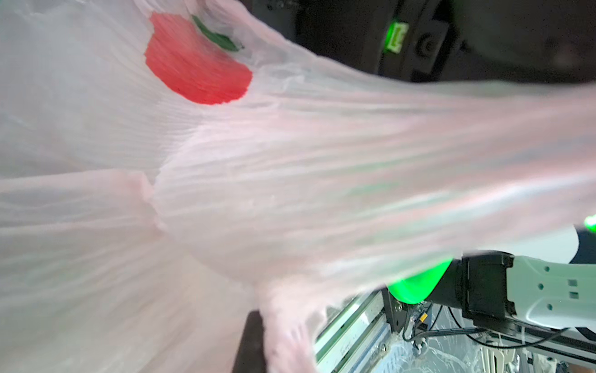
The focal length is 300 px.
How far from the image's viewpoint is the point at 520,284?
377 millimetres

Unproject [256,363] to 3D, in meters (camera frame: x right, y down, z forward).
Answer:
(-0.010, 0.038, 0.073)

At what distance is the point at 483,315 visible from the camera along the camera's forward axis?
1.395ft

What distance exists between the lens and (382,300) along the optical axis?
1.444 feet

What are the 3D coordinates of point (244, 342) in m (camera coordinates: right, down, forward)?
(-0.014, 0.037, 0.079)

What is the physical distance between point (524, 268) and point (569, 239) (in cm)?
10.8

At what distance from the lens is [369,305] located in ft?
1.352

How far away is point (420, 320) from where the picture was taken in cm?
51.4

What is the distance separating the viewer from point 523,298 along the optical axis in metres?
0.374

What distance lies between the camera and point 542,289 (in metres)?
0.357

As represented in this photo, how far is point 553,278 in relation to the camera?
351mm

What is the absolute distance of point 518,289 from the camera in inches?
14.89

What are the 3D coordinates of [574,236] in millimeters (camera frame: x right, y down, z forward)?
(223, 37, 283)
